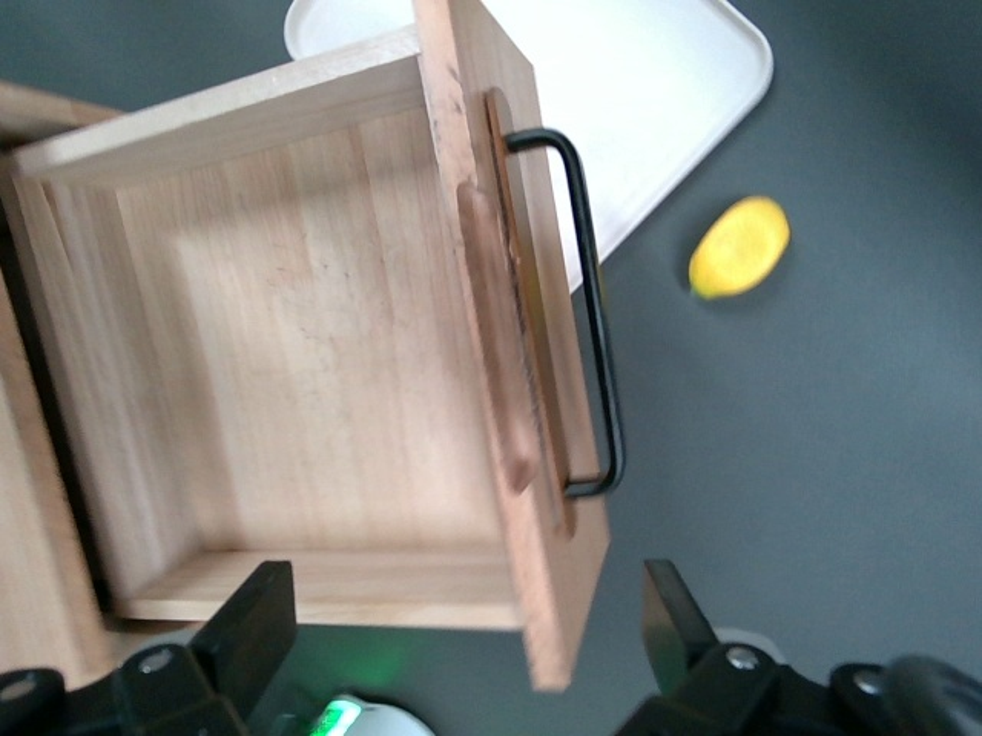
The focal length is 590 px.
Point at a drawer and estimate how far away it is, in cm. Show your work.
Position in the image: (295, 272)
Edge pixels: (66, 416), (574, 330)
Size in the image = sqrt((574 - 66)^2 + (416 - 330)^2) = 515 px
Physical size ≈ 29.1 cm
Depth = focal length * physical size / size in the image = 590 * 29.1 / 515 = 33.3 cm
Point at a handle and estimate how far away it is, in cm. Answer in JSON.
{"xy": [519, 141], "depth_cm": 25.1}
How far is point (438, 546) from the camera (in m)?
0.361
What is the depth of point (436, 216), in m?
0.319
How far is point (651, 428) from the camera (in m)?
0.526
